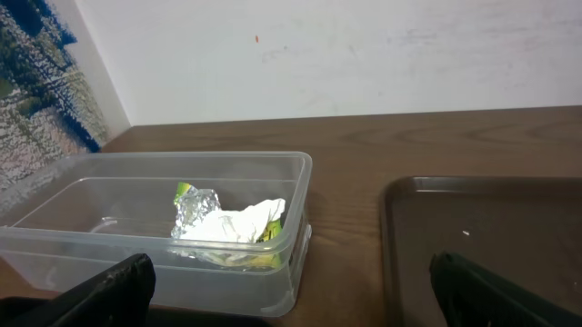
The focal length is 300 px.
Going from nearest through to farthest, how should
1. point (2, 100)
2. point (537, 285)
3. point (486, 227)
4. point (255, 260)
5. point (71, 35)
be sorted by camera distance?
point (255, 260) < point (537, 285) < point (486, 227) < point (2, 100) < point (71, 35)

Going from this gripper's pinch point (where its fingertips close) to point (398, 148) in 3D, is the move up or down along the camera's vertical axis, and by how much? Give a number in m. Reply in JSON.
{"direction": "up", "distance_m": 0.058}

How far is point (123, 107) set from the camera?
0.699 m

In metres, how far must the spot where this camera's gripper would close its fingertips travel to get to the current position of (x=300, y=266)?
0.194

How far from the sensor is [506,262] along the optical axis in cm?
26.8

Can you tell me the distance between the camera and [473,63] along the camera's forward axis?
520 millimetres

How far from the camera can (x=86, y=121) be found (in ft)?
1.993

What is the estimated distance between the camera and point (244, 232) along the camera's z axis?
30.1 centimetres

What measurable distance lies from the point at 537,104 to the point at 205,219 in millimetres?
608

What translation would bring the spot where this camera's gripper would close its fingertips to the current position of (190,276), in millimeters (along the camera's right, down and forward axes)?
(-81, 56, 139)

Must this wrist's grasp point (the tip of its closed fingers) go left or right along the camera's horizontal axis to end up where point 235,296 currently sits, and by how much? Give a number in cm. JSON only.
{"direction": "left", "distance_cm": 4.6}

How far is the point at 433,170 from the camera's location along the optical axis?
41.1cm

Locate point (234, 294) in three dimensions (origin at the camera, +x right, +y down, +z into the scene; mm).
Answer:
(-48, 107, 241)

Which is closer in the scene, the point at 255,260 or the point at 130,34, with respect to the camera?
the point at 255,260

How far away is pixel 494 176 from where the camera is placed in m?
0.363

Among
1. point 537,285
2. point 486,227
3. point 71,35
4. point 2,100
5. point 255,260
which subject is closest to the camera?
point 255,260

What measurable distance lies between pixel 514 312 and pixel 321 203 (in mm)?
318

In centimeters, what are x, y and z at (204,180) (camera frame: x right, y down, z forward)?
(-10.3, 1.9, 34.2)

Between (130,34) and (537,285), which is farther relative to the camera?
(130,34)

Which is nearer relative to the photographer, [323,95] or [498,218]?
[498,218]

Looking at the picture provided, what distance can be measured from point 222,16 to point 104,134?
368 millimetres

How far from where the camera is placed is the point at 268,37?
1.833 feet

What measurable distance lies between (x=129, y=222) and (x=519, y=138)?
587mm

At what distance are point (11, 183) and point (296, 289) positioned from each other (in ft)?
1.695

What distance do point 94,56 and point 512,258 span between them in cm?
78.8

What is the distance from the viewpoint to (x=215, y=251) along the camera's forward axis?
0.203m

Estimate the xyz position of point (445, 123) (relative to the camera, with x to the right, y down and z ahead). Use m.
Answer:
(0.274, -0.072, 0.528)
